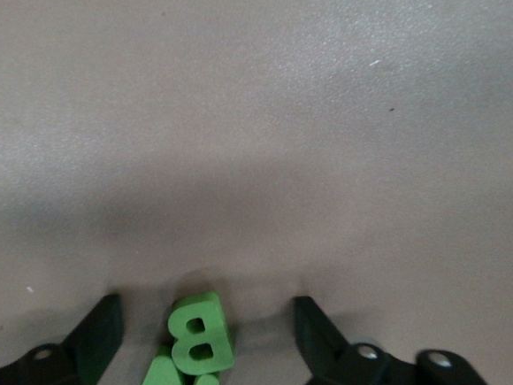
What is the separation between the fingertips and the green letter at x=201, y=351? Answer in a sentence.
The green letter at x=201, y=351 sits 2.7 cm from the gripper's fingertips.

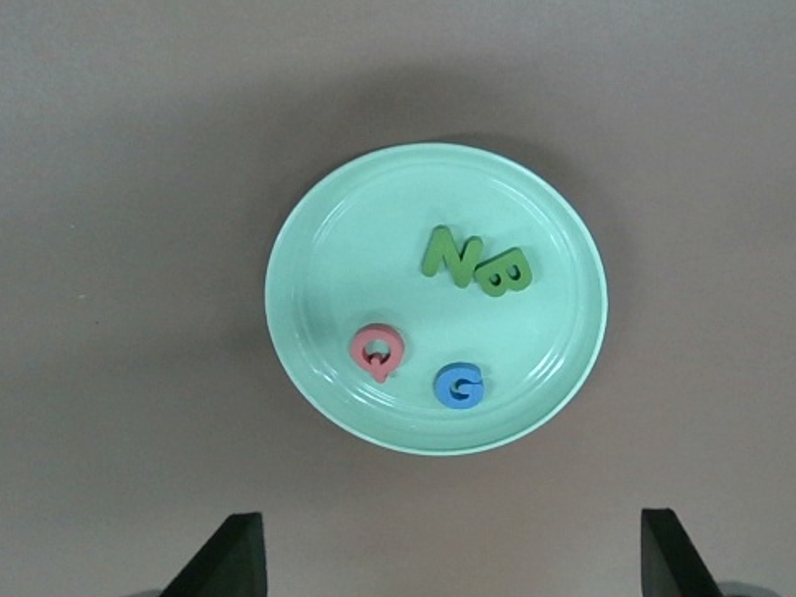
What is the separation between the fingertips and the pale green plate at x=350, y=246? Answer in a sentence.
The pale green plate sits 24.1 cm from the gripper's fingertips.

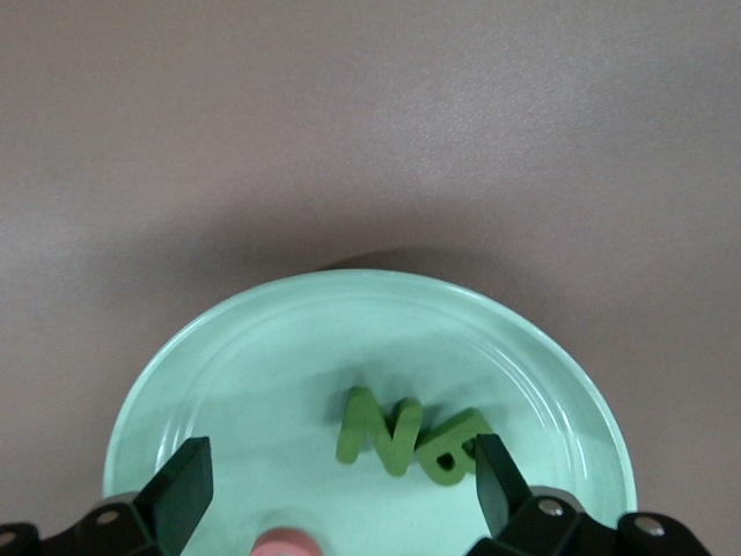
What is the separation between the fingertips and the green letter at x=364, y=419? Answer in a sentence.
The green letter at x=364, y=419 sits 1.5 cm from the gripper's fingertips.

